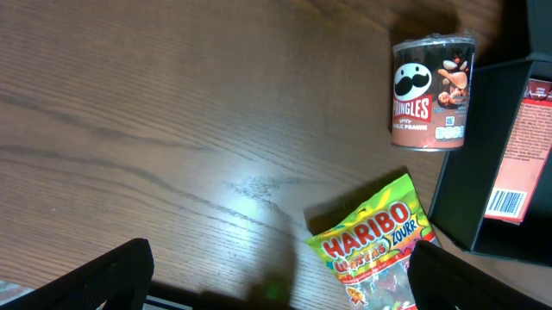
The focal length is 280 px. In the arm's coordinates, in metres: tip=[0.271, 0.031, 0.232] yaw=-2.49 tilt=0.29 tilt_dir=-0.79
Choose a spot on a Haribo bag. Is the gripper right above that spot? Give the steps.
Haribo bag: at (365, 248)
Going straight down, the gripper lands at: (284, 150)
Error right in the image ≈ 0.096 m
Error up in the image ≈ -0.110 m
Image right, in the arm's axes = (cos(yaw), sin(yaw)) = (cos(-2.49), sin(-2.49)) = (-0.795, -0.606)
Image up, in the arm's axes = (-sin(yaw), cos(yaw)) = (0.606, -0.795)
Move = error right × image right + error up × image up = 0.096 × (-0.795, -0.606) + (-0.110) × (0.606, -0.795) = (-0.143, 0.029) m
Goal = tip + move = (0.271, 0.031) + (-0.143, 0.029) = (0.128, 0.060) m
Length of the move = √((-0.143)² + 0.029²) = 0.146 m
Lined up (within 0.02 m)? 0.146 ≥ 0.02, so no
